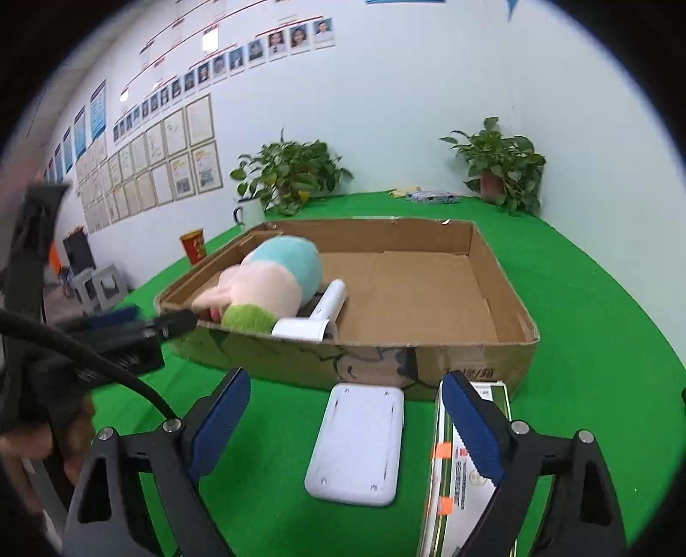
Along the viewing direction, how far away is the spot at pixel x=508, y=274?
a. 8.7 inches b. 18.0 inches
b. 18.0 inches
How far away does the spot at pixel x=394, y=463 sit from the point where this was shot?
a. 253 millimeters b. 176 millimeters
b. 176 millimeters
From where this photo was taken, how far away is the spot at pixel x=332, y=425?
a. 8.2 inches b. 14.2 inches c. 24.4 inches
a. 8.2 inches
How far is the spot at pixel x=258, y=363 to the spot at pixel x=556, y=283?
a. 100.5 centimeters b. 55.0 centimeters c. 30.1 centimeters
b. 55.0 centimeters
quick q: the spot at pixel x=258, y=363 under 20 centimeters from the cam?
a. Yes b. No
b. No
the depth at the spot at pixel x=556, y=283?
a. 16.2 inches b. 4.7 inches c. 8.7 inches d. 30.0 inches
a. 16.2 inches
